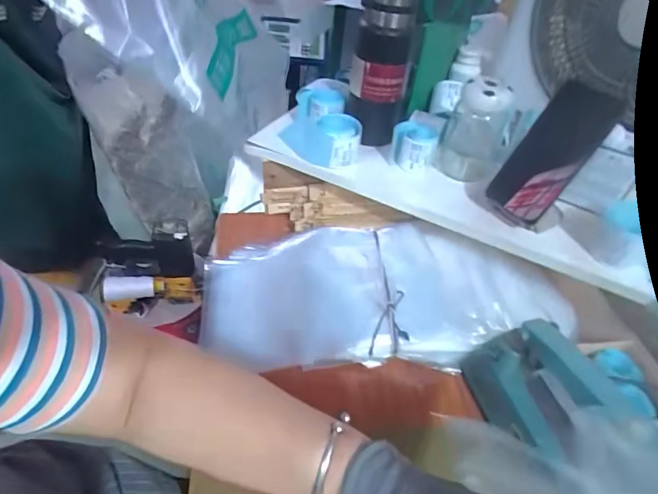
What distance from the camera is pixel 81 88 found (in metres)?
0.911

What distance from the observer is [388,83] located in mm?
562

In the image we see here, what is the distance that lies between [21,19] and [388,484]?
0.918 m

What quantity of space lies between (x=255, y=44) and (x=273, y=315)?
0.639 meters

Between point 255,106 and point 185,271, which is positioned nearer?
point 185,271

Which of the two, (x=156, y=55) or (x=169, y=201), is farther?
(x=169, y=201)

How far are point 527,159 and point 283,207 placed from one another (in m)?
0.369

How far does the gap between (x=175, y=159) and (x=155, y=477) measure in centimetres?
70.1

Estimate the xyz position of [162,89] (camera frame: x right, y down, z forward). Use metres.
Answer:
(-0.330, -0.312, 0.815)

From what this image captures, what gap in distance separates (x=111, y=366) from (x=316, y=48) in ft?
4.177

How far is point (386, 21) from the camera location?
20.89 inches

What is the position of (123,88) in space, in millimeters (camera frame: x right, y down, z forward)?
(-433, -334, 868)

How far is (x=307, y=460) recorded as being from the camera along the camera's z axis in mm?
258

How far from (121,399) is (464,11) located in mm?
645

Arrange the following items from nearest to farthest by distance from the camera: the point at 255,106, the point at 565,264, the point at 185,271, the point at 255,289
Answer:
the point at 565,264 < the point at 255,289 < the point at 185,271 < the point at 255,106

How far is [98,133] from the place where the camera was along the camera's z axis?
88.5 cm

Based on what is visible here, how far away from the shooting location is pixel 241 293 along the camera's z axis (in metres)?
0.556

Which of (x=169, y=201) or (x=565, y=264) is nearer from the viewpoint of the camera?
(x=565, y=264)

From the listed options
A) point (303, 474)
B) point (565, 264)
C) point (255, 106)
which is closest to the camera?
point (303, 474)

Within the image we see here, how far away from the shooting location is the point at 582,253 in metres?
0.490

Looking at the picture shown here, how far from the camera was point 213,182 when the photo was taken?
1249 millimetres

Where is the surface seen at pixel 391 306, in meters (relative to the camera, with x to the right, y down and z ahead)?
(0.076, 0.074, 0.507)

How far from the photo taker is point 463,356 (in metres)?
0.495
